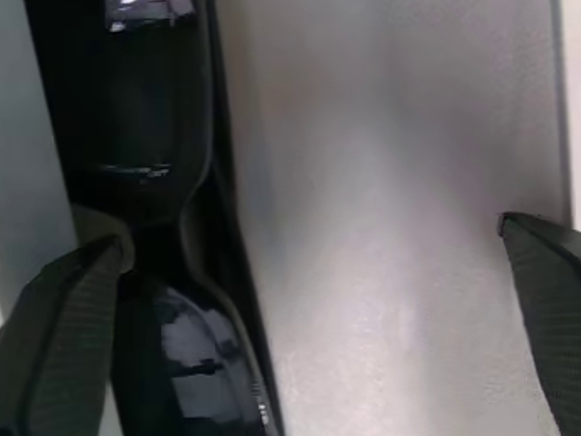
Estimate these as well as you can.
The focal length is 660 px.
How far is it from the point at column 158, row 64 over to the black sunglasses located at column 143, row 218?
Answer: 1.2 inches
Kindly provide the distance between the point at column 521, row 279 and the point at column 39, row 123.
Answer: 3.5 inches
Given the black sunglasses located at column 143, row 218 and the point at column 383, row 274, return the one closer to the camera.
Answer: the black sunglasses located at column 143, row 218
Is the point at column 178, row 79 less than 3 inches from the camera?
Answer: no
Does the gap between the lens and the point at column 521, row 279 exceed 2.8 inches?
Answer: yes
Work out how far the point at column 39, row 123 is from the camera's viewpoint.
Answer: 4.4 inches
